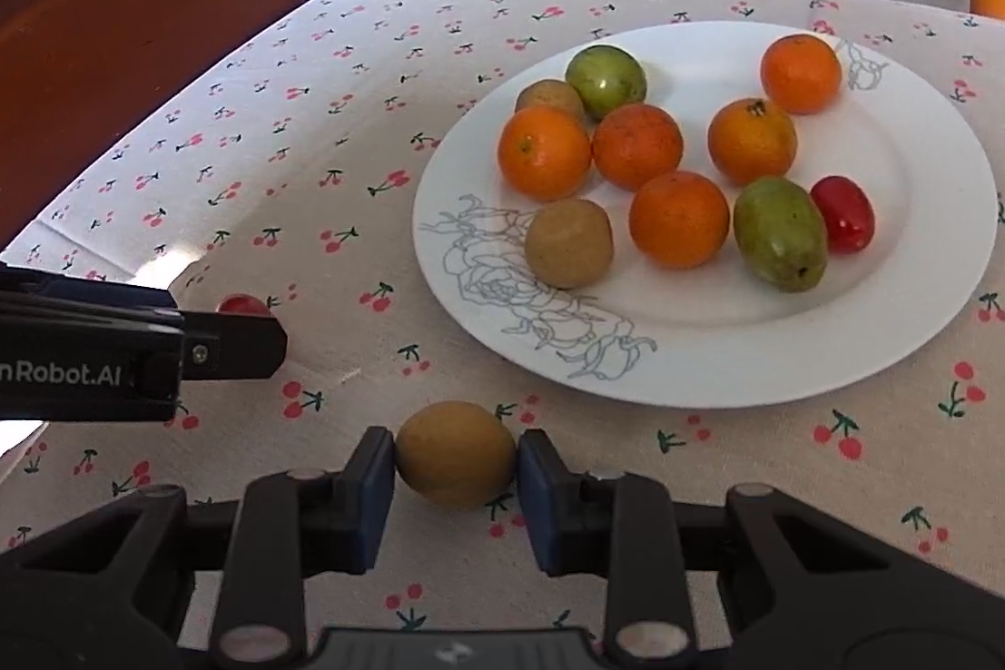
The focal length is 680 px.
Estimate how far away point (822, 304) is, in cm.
16.9
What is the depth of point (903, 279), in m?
0.160
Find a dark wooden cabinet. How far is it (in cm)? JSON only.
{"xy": [35, 57], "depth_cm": 34.8}
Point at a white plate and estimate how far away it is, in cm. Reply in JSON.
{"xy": [934, 311], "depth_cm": 14.5}
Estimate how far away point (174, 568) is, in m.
0.076
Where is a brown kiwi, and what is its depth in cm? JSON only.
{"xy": [455, 454], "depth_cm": 13.7}
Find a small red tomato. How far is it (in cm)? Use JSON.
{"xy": [843, 213], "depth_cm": 17.3}
